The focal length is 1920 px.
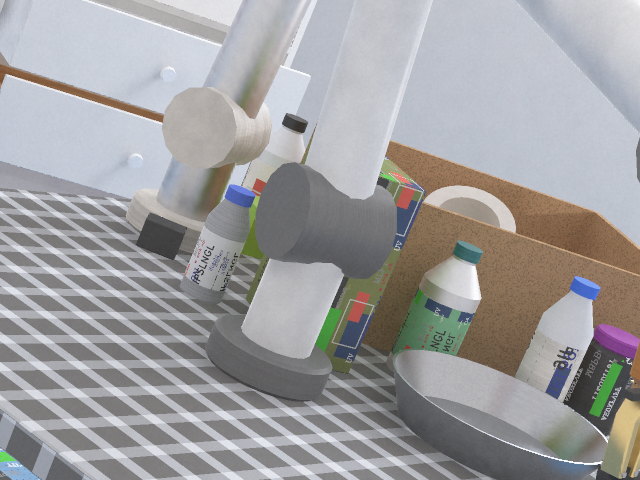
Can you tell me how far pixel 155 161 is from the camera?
3473 mm

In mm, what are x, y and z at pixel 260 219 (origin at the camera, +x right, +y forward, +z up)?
(-57, 1826, 20)

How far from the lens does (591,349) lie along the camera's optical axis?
209.4 centimetres

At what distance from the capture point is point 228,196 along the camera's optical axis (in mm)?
1996

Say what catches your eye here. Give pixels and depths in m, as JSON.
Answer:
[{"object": "jar", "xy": [603, 376], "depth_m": 2.084}, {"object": "bottle", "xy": [560, 341], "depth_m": 2.027}]

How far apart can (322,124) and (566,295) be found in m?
0.395

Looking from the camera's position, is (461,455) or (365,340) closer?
(461,455)

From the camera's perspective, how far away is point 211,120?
6.962 feet

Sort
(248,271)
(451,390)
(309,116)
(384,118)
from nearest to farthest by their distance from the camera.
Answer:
1. (384,118)
2. (451,390)
3. (248,271)
4. (309,116)

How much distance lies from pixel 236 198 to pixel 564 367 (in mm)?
392

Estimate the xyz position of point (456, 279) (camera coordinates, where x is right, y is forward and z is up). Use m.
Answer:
(0.144, 2.014, -0.042)

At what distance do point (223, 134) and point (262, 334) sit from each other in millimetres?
366

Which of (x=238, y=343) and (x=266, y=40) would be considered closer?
(x=238, y=343)

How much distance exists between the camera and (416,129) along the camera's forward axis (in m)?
5.547

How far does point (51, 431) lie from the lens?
4.967 ft

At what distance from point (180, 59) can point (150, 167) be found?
206 mm

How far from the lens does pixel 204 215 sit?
2.172 meters

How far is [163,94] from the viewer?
3.437 meters
